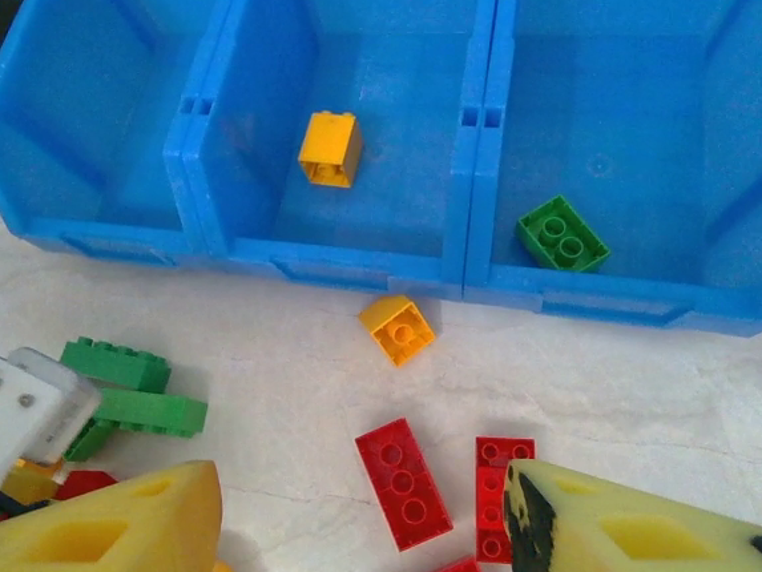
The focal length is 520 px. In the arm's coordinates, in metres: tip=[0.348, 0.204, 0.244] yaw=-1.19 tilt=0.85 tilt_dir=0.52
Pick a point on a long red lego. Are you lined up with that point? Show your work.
Long red lego: pixel (402, 480)
Going straight down, the gripper lands at: (420, 494)
Error right in the picture ~ -0.010 m
Error up in the picture ~ 0.006 m
Picture right, in the arm's axes = (cos(yaw), sin(yaw)) = (cos(-1.19), sin(-1.19)) = (0.372, -0.928)
Picture up, in the arm's axes = (-sin(yaw), cos(yaw)) = (0.928, 0.372)
Move = error right * picture right + error up * picture up = -0.010 * (0.372, -0.928) + 0.006 * (0.928, 0.372) = (0.002, 0.012) m
Goal = tip + move = (0.348, 0.204) + (0.002, 0.012) = (0.350, 0.216) m
Distance to move = sqrt(0.002**2 + 0.012**2) = 0.012 m
Lined up (within 0.02 m)? 0.012 < 0.02, so yes
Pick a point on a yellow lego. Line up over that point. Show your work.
Yellow lego: pixel (330, 152)
Going straight down, the gripper lands at: (420, 494)
Error right in the picture ~ -0.049 m
Error up in the picture ~ 0.214 m
Picture right, in the arm's axes = (cos(yaw), sin(yaw)) = (cos(-1.19), sin(-1.19)) = (0.372, -0.928)
Picture up, in the arm's axes = (-sin(yaw), cos(yaw)) = (0.928, 0.372)
Move = error right * picture right + error up * picture up = -0.049 * (0.372, -0.928) + 0.214 * (0.928, 0.372) = (0.180, 0.125) m
Goal = tip + move = (0.348, 0.204) + (0.180, 0.125) = (0.528, 0.329) m
Distance to move = sqrt(0.180**2 + 0.125**2) = 0.219 m
Lined up before the move (within 0.02 m)? 0.219 >= 0.02, so no
